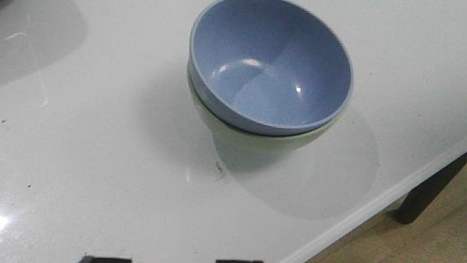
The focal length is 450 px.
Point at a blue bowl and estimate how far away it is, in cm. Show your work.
Pixel: (270, 69)
Edges: (188, 65), (350, 65)
Size in the image = 350 − 188 = 162 px
True size ≈ 13.4 cm
Distance from the camera = focal length × true size ÷ size in the image = 450 × 13.4 ÷ 162 = 37.2 cm
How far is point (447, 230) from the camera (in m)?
1.242
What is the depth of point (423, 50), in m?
0.457
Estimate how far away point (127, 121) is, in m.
0.414
